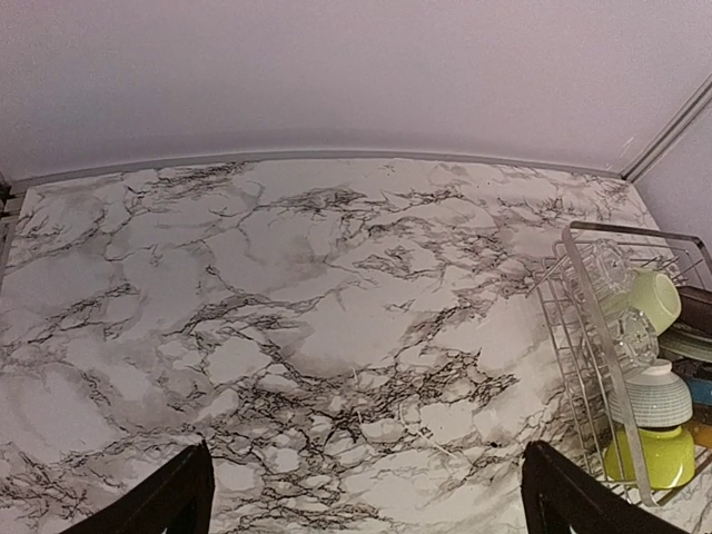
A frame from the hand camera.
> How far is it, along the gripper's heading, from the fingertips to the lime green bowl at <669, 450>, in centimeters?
It's 10.2 centimeters.
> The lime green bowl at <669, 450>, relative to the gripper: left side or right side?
I'd say right.
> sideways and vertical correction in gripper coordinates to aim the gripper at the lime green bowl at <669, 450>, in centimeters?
Move the gripper 29.8 centimeters to the right and 17.4 centimeters down.
